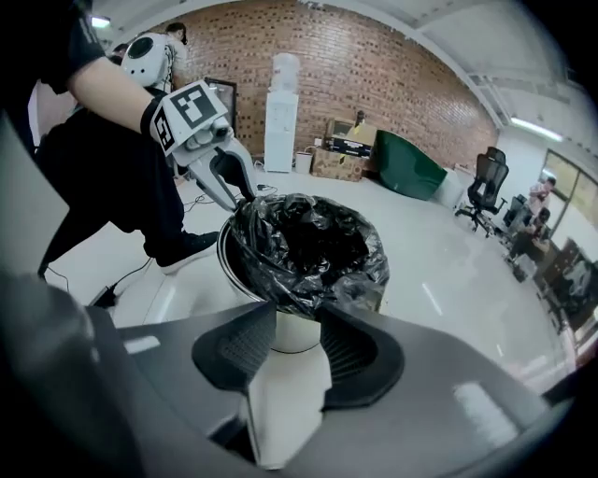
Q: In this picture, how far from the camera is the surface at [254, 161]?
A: Roughly 1.772 meters.
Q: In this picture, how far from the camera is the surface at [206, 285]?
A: Roughly 0.401 meters.
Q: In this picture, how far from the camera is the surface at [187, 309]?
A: Roughly 0.326 meters.
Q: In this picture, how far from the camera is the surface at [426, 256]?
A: Roughly 0.667 meters.
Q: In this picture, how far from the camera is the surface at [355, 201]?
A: Roughly 1.135 meters.
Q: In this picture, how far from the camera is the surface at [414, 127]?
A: Roughly 1.483 meters.
